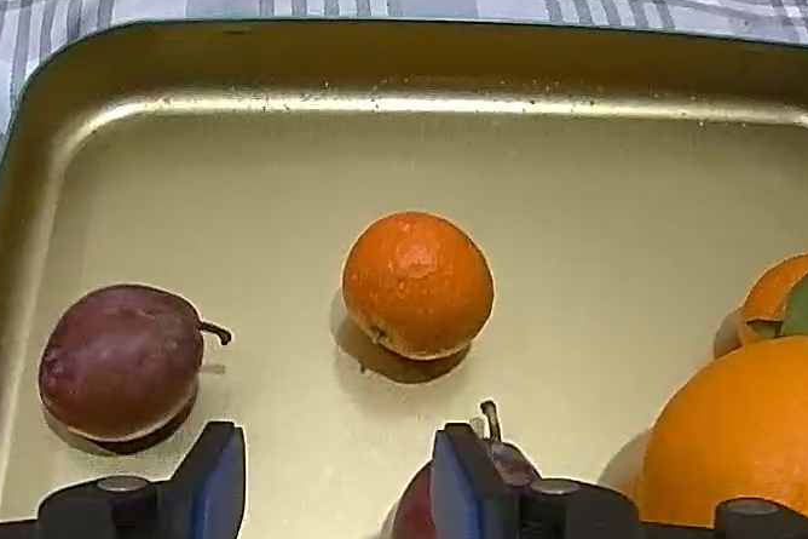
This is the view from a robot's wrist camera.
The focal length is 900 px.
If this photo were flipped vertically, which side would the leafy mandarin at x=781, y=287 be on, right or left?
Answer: right
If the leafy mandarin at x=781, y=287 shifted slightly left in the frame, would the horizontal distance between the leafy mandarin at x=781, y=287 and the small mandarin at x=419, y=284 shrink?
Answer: yes
